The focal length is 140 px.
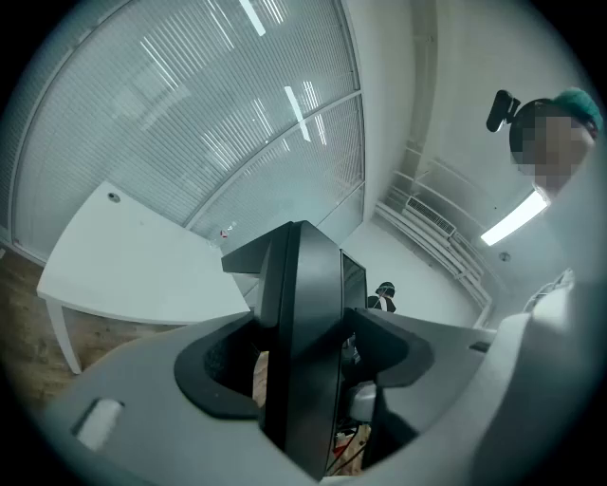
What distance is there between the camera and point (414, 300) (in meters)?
2.13

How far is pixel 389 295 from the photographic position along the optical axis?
4.472 ft

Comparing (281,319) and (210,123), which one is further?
(210,123)

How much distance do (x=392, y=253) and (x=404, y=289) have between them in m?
0.71

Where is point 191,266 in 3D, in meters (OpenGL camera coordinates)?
(-0.551, -0.117, -0.583)

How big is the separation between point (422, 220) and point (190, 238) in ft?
10.01

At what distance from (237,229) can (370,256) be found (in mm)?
2390

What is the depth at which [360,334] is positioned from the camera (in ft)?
0.32

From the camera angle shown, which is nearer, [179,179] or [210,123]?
[210,123]

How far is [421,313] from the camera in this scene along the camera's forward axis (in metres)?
2.01

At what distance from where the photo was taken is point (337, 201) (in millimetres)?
1705

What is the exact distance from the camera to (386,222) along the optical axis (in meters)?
2.86

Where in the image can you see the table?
[124, 266]

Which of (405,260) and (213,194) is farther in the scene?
(405,260)

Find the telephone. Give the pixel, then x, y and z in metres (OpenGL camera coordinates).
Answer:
(304, 332), at (0.000, -0.061, -0.088)

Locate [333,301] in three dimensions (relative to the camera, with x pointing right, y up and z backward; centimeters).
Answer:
(2.2, -4.6, -10.4)

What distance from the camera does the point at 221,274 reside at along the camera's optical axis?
75.7 cm

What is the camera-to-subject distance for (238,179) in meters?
0.82

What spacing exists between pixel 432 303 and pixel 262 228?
10.338 feet
